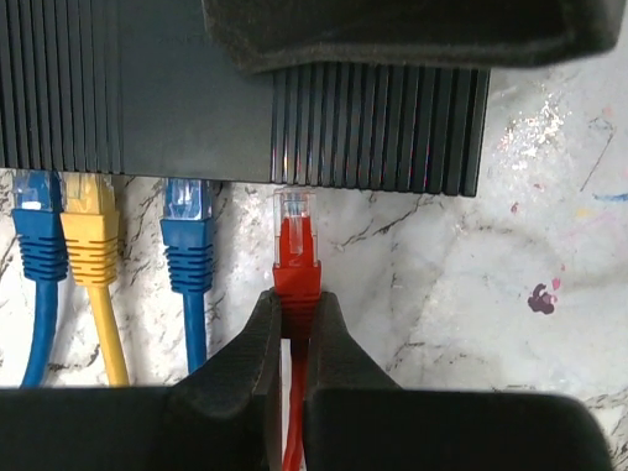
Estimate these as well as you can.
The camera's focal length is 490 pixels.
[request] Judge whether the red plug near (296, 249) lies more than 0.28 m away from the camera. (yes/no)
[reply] No
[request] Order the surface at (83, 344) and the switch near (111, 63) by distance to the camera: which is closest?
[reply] The closer one is the switch near (111, 63).
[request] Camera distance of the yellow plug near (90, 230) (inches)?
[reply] Estimated at 5.4 in.
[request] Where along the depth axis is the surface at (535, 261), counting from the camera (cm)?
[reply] Close to 14.4 cm.
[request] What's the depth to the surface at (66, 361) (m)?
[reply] The surface at (66, 361) sits about 0.167 m away.
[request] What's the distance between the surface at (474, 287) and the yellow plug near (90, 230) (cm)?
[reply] 11.4 cm
